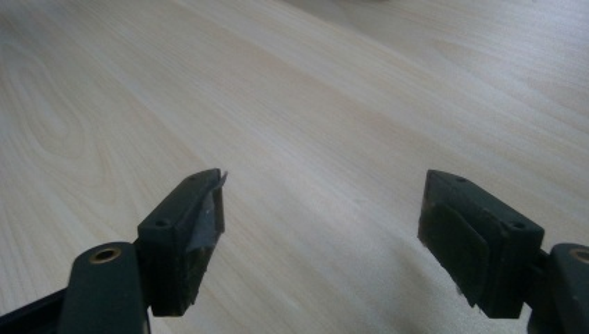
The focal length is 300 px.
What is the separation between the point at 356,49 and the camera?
19.0 cm

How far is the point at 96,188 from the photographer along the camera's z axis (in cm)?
16.2

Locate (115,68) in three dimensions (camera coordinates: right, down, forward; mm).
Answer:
(-127, -70, 215)

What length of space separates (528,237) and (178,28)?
0.812 feet

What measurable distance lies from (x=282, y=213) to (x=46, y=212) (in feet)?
0.417

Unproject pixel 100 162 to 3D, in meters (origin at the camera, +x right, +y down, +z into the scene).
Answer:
(-0.110, -0.003, 0.171)

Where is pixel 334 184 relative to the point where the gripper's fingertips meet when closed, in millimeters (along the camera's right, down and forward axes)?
(10, 2, 31)

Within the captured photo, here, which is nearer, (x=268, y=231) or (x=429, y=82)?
(x=268, y=231)

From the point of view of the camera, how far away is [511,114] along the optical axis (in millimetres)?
149

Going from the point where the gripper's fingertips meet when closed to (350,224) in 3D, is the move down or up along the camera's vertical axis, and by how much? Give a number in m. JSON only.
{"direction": "down", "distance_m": 0.019}

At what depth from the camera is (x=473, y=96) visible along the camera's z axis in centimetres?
15.8

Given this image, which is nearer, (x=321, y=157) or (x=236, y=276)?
(x=236, y=276)

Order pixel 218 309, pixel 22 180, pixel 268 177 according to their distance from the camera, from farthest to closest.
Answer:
pixel 22 180, pixel 268 177, pixel 218 309

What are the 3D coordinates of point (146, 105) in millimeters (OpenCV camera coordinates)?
(-93, -39, 190)

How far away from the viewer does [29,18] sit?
272 mm

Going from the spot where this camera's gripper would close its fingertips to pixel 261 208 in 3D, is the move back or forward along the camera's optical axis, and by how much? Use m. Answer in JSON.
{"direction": "forward", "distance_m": 0.030}

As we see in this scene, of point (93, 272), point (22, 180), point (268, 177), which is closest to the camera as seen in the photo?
point (93, 272)

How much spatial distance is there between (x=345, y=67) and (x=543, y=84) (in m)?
0.104

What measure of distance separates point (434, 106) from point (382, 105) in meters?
0.026

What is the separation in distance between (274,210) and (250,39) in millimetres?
131

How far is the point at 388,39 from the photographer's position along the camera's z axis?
0.624 ft

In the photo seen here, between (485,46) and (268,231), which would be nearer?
(268,231)

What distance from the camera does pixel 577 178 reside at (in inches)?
5.06

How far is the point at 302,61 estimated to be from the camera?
191 millimetres

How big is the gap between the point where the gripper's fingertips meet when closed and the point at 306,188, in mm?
32

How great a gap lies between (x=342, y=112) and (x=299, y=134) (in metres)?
0.027

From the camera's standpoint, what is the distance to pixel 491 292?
68 millimetres
